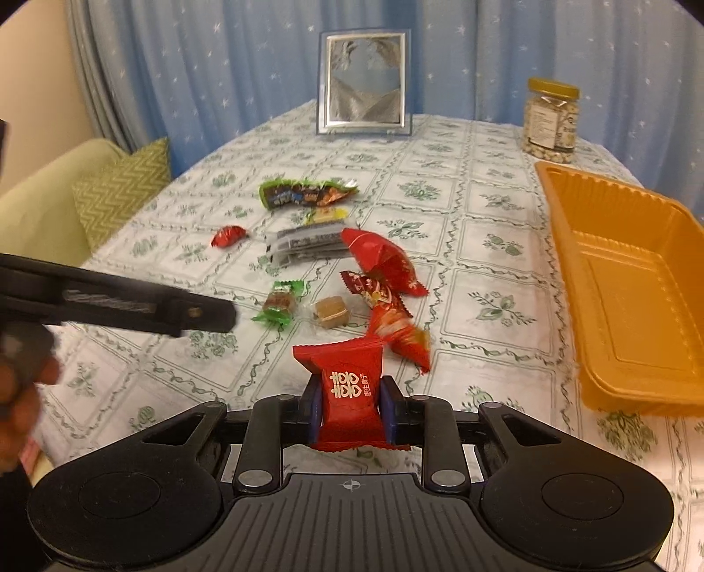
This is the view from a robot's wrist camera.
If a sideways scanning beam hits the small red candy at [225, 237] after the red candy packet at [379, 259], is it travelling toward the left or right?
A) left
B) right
A
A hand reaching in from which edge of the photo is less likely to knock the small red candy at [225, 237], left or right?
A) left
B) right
B
